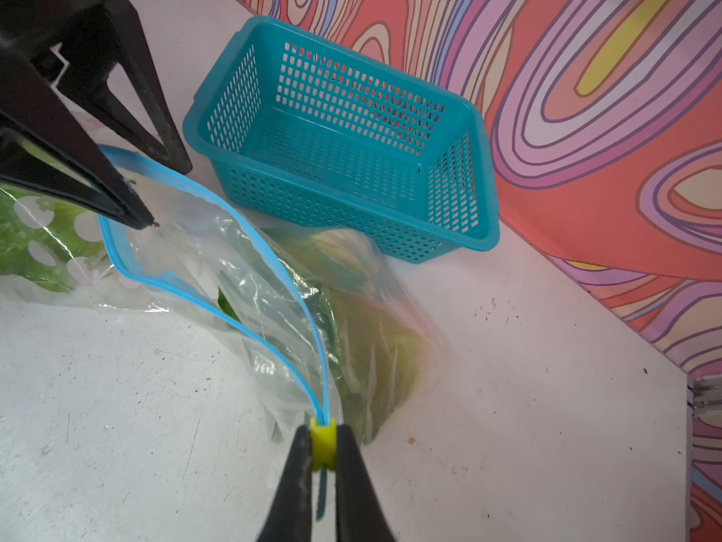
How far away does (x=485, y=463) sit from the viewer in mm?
353

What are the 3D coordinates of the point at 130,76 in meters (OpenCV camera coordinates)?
(-0.124, -0.098, 0.147)

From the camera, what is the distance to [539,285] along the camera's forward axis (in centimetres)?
51.8

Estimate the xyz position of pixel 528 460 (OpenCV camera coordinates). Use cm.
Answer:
(18.7, 20.1, 37.5)

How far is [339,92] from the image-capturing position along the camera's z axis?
1.535 feet

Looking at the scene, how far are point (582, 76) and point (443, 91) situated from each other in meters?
0.17

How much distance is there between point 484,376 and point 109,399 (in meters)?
0.41

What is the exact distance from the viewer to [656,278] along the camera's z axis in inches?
20.71

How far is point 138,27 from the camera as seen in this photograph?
0.466 feet

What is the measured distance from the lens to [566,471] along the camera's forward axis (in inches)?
15.24

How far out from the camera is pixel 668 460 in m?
0.45

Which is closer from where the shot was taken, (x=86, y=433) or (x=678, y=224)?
(x=86, y=433)

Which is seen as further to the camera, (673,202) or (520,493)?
(673,202)

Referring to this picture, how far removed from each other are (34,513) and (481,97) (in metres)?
0.68

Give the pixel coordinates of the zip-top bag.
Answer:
[202, 253]

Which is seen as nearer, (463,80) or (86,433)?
(86,433)

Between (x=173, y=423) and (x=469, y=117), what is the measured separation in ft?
1.72

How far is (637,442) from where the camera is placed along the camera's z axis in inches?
17.59
